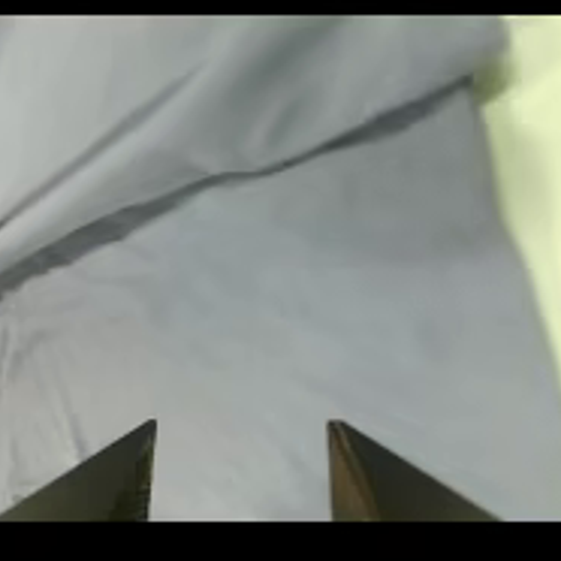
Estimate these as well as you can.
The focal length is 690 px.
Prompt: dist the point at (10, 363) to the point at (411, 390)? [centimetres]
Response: 33.1 centimetres

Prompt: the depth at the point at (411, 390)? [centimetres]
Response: 26.3 centimetres

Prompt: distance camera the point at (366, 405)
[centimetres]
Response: 28.0 centimetres

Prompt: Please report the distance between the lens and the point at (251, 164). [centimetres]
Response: 28.2 centimetres

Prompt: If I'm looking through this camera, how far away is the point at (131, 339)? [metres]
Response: 0.376 metres

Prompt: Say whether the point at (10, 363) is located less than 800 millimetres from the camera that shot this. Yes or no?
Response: Yes

